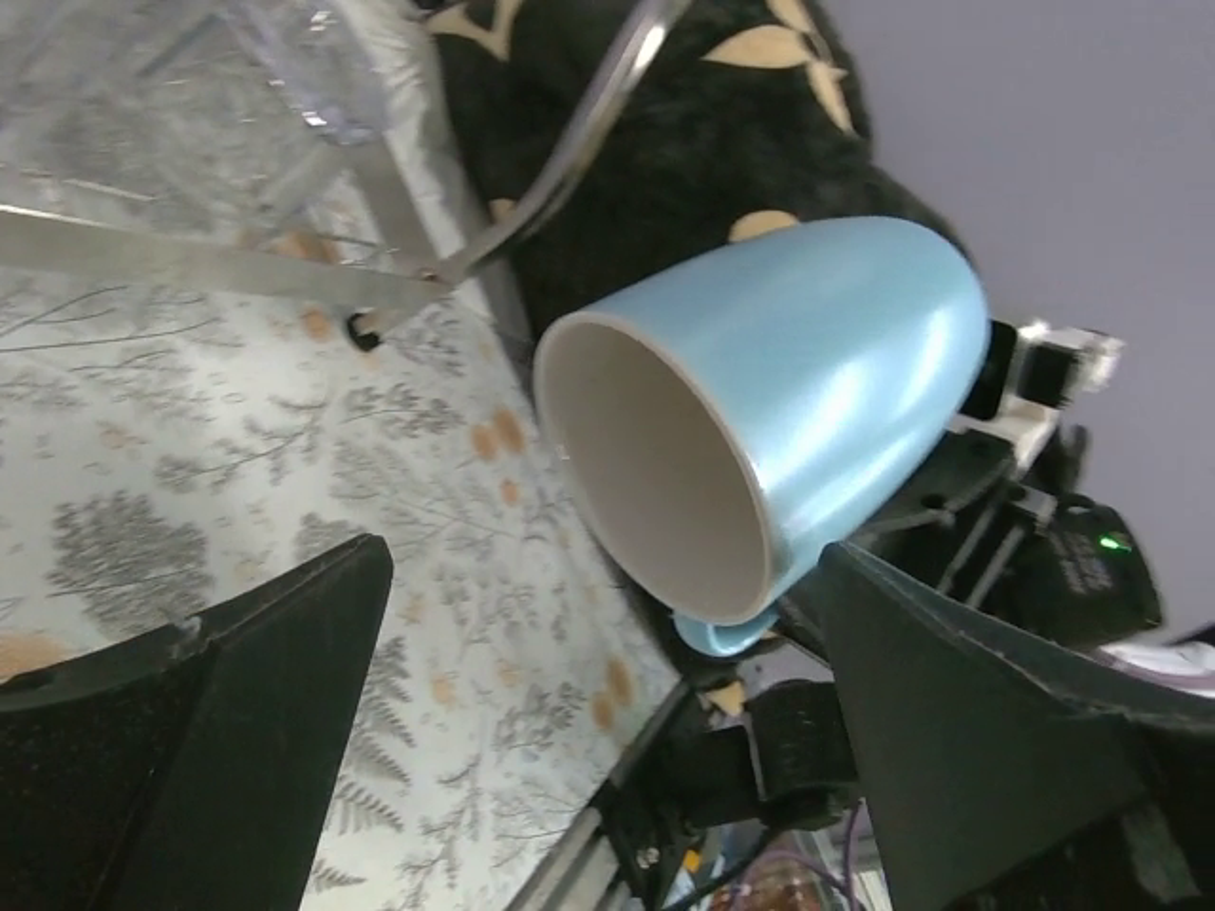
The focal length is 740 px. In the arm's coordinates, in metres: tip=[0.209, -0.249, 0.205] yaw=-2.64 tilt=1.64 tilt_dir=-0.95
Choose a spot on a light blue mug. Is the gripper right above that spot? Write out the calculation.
Light blue mug: at (735, 407)
Spot straight below the gripper: (42, 785)
Error right in the picture ≈ -0.009 m (measured in the arm's xy plane; from this camera angle, the point appears right of the landing spot)
Error up in the picture ≈ 0.014 m
Picture right, in the arm's axes = (cos(yaw), sin(yaw)) = (cos(-2.64), sin(-2.64)) = (-0.877, -0.481)
Picture up, in the arm's axes = (-sin(yaw), cos(yaw)) = (0.481, -0.877)
Move = error right × picture right + error up × picture up = -0.009 × (-0.877, -0.481) + 0.014 × (0.481, -0.877) = (0.015, -0.008) m
Goal = tip + move = (0.209, -0.249) + (0.015, -0.008) = (0.224, -0.257) m
Length of the move = √(0.015² + (-0.008)²) = 0.017 m
Lined up (within 0.02 m)? 0.017 < 0.02, so yes
